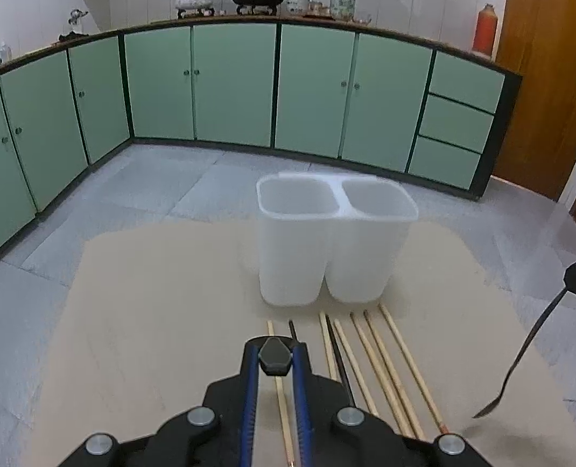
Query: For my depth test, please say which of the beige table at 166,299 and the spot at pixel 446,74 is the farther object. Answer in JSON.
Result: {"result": "spot at pixel 446,74"}
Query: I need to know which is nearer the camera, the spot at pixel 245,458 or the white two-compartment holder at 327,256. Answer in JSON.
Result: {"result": "spot at pixel 245,458"}
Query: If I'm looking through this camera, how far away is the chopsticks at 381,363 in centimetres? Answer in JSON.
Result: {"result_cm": 29.8}
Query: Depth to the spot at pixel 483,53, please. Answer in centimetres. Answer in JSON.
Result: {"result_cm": 141.8}
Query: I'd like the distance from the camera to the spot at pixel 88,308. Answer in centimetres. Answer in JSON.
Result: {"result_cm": 32.0}
